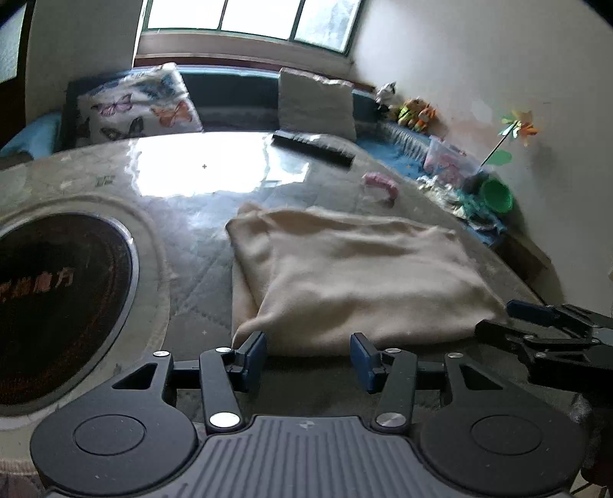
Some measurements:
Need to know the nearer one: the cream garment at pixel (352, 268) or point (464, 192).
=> cream garment at pixel (352, 268)
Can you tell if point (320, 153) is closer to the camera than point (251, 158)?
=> no
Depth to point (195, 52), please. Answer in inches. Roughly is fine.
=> 66
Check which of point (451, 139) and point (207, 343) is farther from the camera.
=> point (451, 139)
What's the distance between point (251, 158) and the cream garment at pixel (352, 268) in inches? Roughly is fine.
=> 11
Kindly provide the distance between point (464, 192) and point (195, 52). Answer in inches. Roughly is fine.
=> 90
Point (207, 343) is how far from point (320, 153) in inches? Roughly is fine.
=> 17
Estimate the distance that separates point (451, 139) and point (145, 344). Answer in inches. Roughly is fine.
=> 89
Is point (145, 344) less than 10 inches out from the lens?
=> yes
